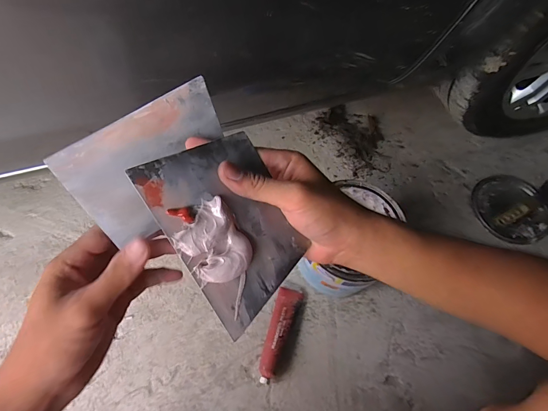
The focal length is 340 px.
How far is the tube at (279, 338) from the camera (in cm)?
63.7
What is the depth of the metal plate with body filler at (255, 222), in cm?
26.1
